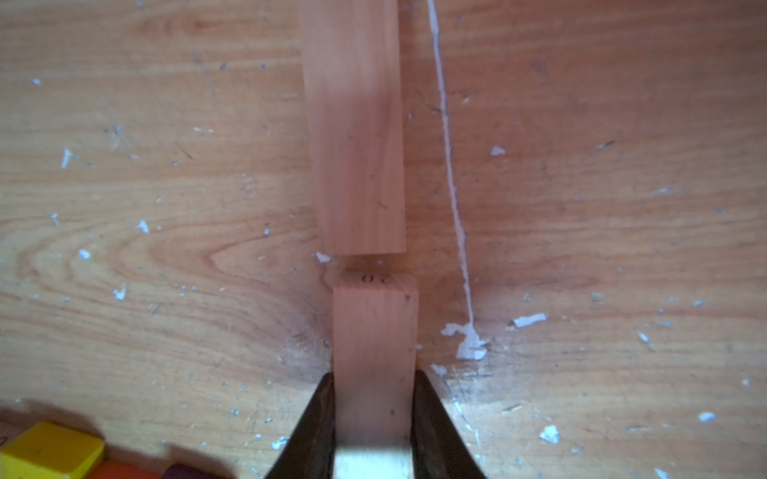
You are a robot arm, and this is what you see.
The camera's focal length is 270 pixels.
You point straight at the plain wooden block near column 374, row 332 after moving 0.1 cm to the left and 2.7 cm up.
